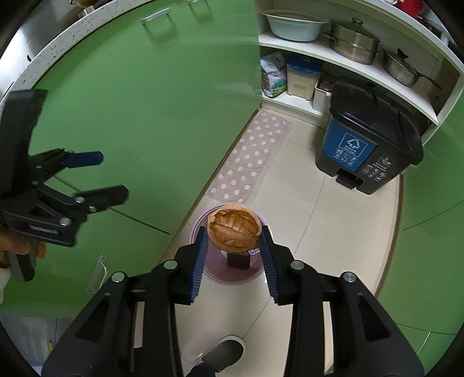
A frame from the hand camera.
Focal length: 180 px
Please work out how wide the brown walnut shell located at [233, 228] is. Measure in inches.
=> Approximately 1.5 in
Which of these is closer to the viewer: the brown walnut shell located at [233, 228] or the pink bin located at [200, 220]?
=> The brown walnut shell
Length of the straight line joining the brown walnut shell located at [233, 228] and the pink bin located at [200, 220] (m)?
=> Approximately 0.365 m
